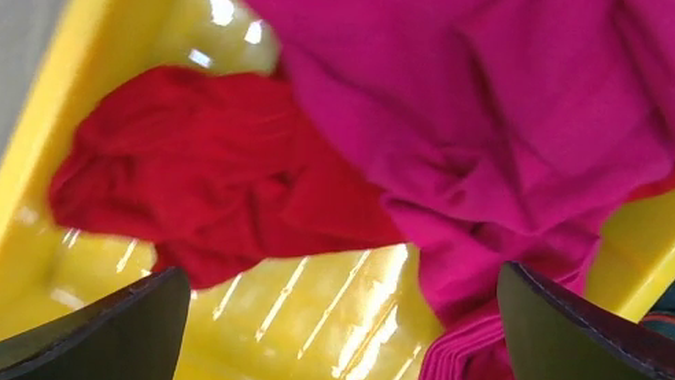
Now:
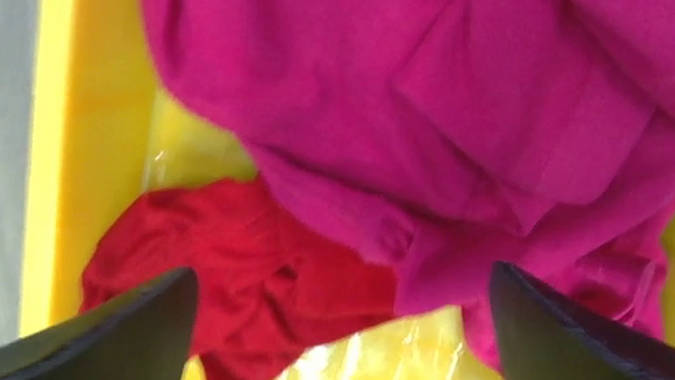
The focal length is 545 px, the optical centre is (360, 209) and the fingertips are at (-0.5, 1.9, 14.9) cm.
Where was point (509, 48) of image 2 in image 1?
[563, 30]
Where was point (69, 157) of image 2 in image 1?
[114, 3]
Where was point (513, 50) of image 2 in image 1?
[565, 32]
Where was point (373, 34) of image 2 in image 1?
out of view
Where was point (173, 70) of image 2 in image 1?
out of view
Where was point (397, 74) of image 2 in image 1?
[460, 22]
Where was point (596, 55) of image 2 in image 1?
[621, 57]
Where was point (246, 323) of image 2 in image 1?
[221, 219]
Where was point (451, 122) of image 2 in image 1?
[499, 76]
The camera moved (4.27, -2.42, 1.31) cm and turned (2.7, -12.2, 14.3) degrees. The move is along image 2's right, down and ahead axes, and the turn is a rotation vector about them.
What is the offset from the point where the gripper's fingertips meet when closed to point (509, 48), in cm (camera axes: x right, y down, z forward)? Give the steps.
Match in image 1: (563, 30)
Lens distortion: small
Without the rotation = (563, 30) rotated by (-2.7, 12.2, -14.3) degrees = (648, -22)
Parallax in x = 648 - 509 = 139 px
Pixels from centre = 648 - 360 = 288 px
Depth = (focal length × move right - pixels from centre × move ahead) / parallax = (545 × 4.27 - 288 × 1.31) / 139 = (2327.15 - 377.28) / 139 = 1949.87 / 139 = 14.0 cm
Right of the camera = (x - centre x) × depth / focal length = (509 - 360) × 14.0 / 545 = 3.8 cm
Down from the camera = (y - centre y) × depth / focal length = (48 - 209) × 14.0 / 545 = -4.1 cm
Offset = (right, down, depth) - fingertips = (3.8, -4.1, 14.0) - (-0.5, 1.9, 14.9) = (4.3, -6.0, -0.9) cm
Between the fingers? no
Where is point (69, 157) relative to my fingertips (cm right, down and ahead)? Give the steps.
Match in image 1: (114, 3)
Lens distortion: small
Without the rotation = (114, 3) rotated by (-2.7, 12.2, -14.3) degrees = (209, 93)
Parallax in x = 209 - 69 = 140 px
Pixels from centre = 209 - 360 = -151 px
Depth = (focal length × move right - pixels from centre × move ahead) / parallax = (545 × 4.27 - (-151) × 1.31) / 140 = (2327.15 - (-197.81)) / 140 = 2524.96 / 140 = 18.0 cm
Right of the camera ≈ -9.7 cm
Down from the camera ≈ -1.8 cm
Offset = (right, down, depth) - fingertips = (-9.7, -1.8, 18.0) - (-0.5, 1.9, 14.9) = (-9.2, -3.7, 3.1) cm
Between the fingers? no
